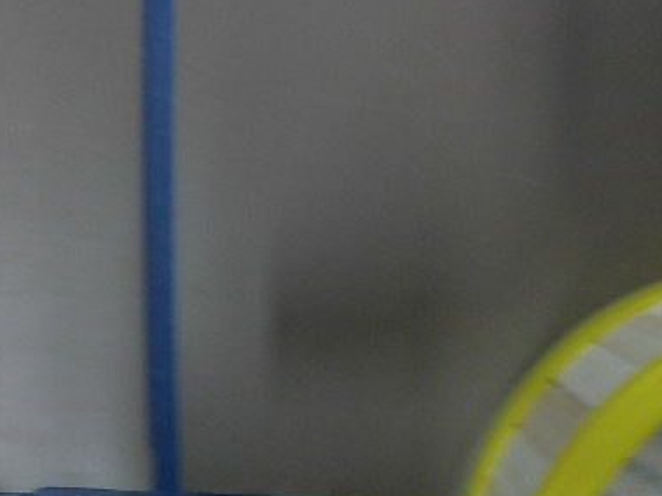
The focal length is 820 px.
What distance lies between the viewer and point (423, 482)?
0.914ft

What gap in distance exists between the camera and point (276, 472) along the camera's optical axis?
0.277 meters

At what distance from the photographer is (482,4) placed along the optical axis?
0.257m

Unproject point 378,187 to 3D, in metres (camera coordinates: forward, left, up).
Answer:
(0.265, -0.015, 0.020)

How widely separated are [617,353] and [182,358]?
136 millimetres

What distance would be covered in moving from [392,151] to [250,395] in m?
0.094

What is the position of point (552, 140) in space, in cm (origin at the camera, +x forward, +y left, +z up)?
(26.3, -7.1, 3.4)

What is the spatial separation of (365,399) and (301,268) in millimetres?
49

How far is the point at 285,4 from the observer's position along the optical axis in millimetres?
256

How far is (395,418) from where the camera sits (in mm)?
275

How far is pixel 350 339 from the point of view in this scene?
27.1 cm

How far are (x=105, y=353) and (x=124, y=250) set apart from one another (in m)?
0.035

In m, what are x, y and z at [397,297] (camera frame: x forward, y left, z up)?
(0.270, -0.022, -0.016)

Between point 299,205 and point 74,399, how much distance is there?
0.328ft

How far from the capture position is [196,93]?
0.260 m

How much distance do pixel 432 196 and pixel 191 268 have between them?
82mm

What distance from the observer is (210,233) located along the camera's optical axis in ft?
0.873

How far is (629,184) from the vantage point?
0.869ft
